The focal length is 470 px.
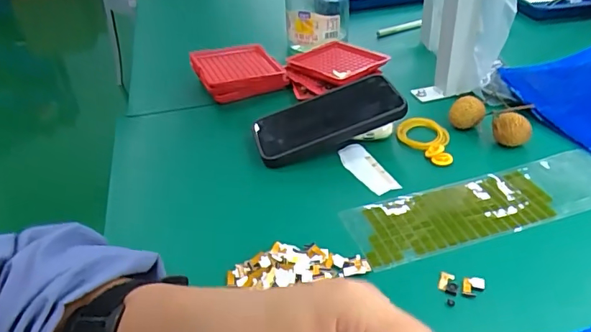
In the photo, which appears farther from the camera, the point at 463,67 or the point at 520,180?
the point at 463,67

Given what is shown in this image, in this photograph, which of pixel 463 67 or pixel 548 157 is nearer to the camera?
pixel 548 157

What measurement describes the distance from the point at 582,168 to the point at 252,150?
351mm

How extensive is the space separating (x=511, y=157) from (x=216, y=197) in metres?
0.367

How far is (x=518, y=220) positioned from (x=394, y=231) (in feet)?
0.389

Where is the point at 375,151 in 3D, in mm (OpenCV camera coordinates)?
(85, -16, 506)

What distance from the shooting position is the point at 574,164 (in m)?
0.471

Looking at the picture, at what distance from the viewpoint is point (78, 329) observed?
0.242 m

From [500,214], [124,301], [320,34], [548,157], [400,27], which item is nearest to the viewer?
[124,301]

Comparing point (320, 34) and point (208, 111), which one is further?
point (320, 34)

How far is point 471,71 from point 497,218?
0.716ft

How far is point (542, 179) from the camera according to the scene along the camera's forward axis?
1.515 feet

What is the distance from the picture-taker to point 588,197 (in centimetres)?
42.8

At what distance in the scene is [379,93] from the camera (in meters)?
0.508

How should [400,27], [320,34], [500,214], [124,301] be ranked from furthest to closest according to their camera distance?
[400,27] > [320,34] > [500,214] > [124,301]

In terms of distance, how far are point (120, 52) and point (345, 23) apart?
4.791ft

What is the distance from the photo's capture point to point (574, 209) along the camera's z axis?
41.8 centimetres

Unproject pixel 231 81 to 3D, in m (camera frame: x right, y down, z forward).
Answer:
(-0.077, -0.101, 0.568)

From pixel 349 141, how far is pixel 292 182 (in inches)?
3.96

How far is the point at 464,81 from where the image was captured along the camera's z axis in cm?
58.2

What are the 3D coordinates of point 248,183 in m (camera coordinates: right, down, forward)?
(-0.061, 0.023, 0.611)

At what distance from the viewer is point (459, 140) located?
0.530 meters

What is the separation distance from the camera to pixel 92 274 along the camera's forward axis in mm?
273
